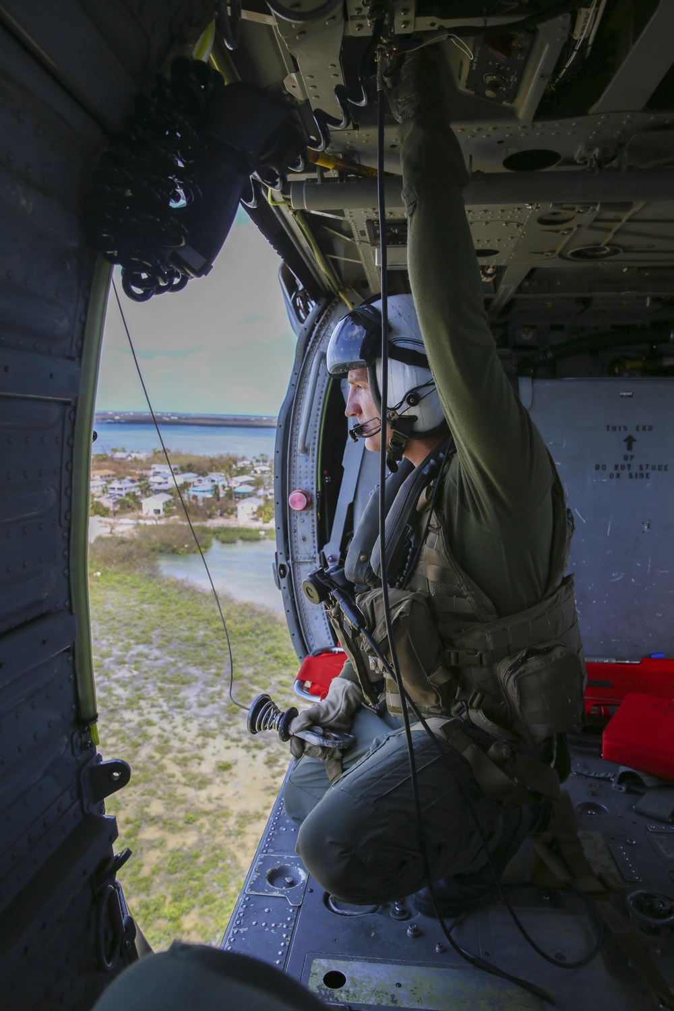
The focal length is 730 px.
Q1. Need depth of the vest pouch at pixel x=409, y=650 from the camera.
A1. The vest pouch at pixel x=409, y=650 sits about 1.24 m away.

Q2. Does the white flight helmet appear closer to the camera than pixel x=410, y=656 in this picture?
A2. no

Q3. What's the depth to the man in flight suit?
A3. 1.22 m, roughly.

Q4. What is the distance between the camera and the tan flight glove at pixel x=329, y=720?
A4. That's 1.63 m.

